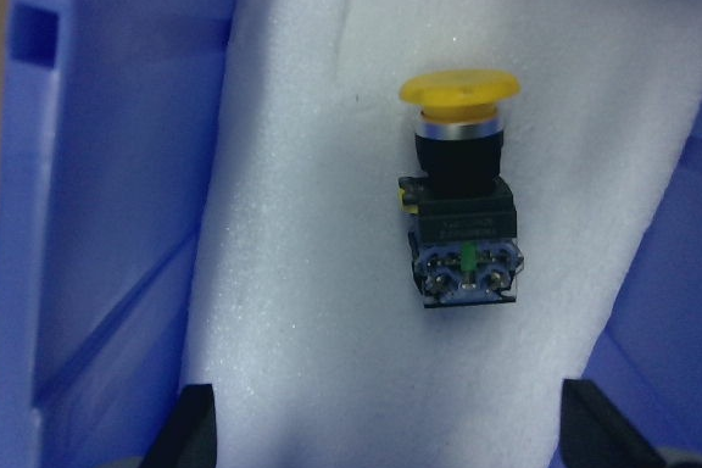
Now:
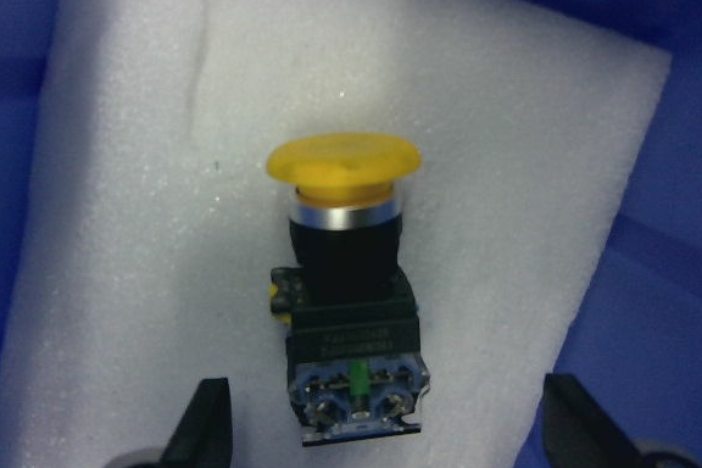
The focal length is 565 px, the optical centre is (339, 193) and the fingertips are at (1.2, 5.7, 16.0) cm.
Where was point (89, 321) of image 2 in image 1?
[261, 217]
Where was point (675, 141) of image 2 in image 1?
out of view
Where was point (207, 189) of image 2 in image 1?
[349, 117]
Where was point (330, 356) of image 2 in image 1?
[447, 238]
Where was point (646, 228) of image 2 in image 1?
out of view
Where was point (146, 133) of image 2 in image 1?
[305, 74]
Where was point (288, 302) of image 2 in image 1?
[415, 197]
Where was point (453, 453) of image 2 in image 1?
[541, 336]
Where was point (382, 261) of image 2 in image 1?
[487, 167]
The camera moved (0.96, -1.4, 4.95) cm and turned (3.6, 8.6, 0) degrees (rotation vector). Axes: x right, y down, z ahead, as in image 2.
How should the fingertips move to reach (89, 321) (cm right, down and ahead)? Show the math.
In image 1: (261, 217)
Lens distortion: small
Corrected for the turn = (261, 217) rotated by (-3.6, -8.6, 0) degrees = (171, 254)
Parallax in x = 171 - 89 = 82 px
Pixels from centre = 171 - 339 = -168 px
Depth = (focal length × move right - pixels from centre × move ahead) / parallax = (565 × 0.96 - (-168) × 4.95) / 82 = (542.4 - (-831.6)) / 82 = 1374 / 82 = 16.8 cm
Right of the camera = (x - centre x) × depth / focal length = (89 - 339) × 16.8 / 565 = -7.4 cm
Down from the camera = (y - centre y) × depth / focal length = (321 - 193) × 16.8 / 565 = 3.8 cm
From the fingertips = (right, down, depth) - fingertips = (-7.4, 3.8, 16.8) - (1.2, 5.7, 16.0) = (-8.6, -1.9, 0.8) cm
Between the fingers? no
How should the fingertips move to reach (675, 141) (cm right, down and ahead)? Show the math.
In image 1: out of view, so can't triangulate
Depth by eye ≈ 15.9 cm
Right of the camera = (x - centre x) × depth / focal length = (675 - 339) × 15.9 / 565 = 9.5 cm
Down from the camera = (y - centre y) × depth / focal length = (141 - 193) × 15.9 / 565 = -1.5 cm
From the fingertips = (right, down, depth) - fingertips = (9.5, -1.5, 15.9) - (1.2, 5.7, 16.0) = (8.3, -7.2, -0.1) cm
Between the fingers? no
